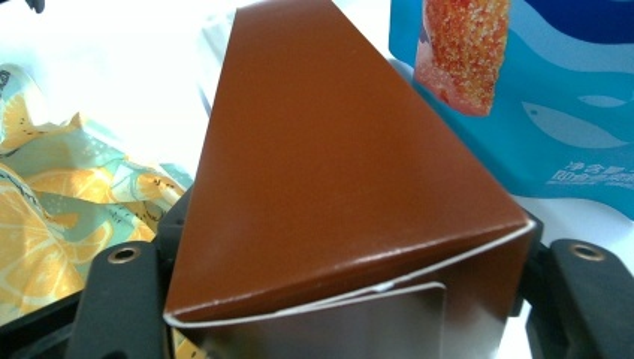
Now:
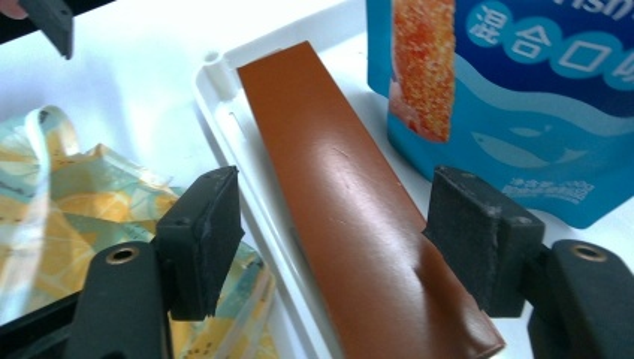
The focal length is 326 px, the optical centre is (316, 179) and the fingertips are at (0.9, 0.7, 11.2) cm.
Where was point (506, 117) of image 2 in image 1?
[576, 81]
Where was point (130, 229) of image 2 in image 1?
[113, 211]
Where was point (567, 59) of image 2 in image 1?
out of view
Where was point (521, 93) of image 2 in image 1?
[604, 46]
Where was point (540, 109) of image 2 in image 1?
[629, 69]
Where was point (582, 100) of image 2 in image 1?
out of view
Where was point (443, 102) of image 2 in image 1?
[488, 64]
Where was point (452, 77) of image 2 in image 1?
[504, 28]
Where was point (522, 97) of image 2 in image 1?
[605, 53]
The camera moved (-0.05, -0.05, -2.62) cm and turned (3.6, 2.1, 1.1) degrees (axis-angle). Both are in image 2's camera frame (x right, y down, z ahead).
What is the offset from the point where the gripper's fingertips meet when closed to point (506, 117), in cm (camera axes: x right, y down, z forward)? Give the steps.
Same point in image 1: (576, 81)
Lens distortion: small
Without the rotation = (576, 81) rotated by (-3.6, -2.1, -1.1) degrees = (551, 101)
Disparity in x = 551 - 506 = 45 px
Pixels from centre = 551 - 316 = 235 px
Depth = (focal length * move right - pixels from centre * move ahead) / disparity = (326 * (-0.05) - 235 * (-2.62)) / 45 = (-16.3 - (-615.7)) / 45 = 599.4 / 45 = 13.3 cm
Right of the camera = (x - centre x) * depth / focal length = (506 - 316) * 13.3 / 326 = 7.8 cm
Down from the camera = (y - centre y) * depth / focal length = (117 - 179) * 13.3 / 326 = -2.5 cm
From the fingertips = (right, down, depth) - fingertips = (7.8, -2.5, 13.3) - (0.9, 0.7, 11.2) = (6.9, -3.2, 2.1) cm
Between the fingers? no
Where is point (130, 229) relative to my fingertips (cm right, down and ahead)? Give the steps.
Same point in image 1: (113, 211)
Lens distortion: small
Without the rotation = (113, 211) rotated by (-3.6, -2.1, -1.1) degrees = (95, 237)
Disparity in x = 95 - 130 = -35 px
Pixels from centre = 95 - 316 = -221 px
Depth = (focal length * move right - pixels from centre * move ahead) / disparity = (326 * (-0.05) - (-221) * (-2.62)) / (-35) = (-16.3 - 579.02) / (-35) = -595.32 / (-35) = 17.0 cm
Right of the camera = (x - centre x) * depth / focal length = (130 - 316) * 17.0 / 326 = -9.7 cm
Down from the camera = (y - centre y) * depth / focal length = (229 - 179) * 17.0 / 326 = 2.6 cm
From the fingertips = (right, down, depth) - fingertips = (-9.7, 2.6, 17.0) - (0.9, 0.7, 11.2) = (-10.6, 1.9, 5.8) cm
Between the fingers? no
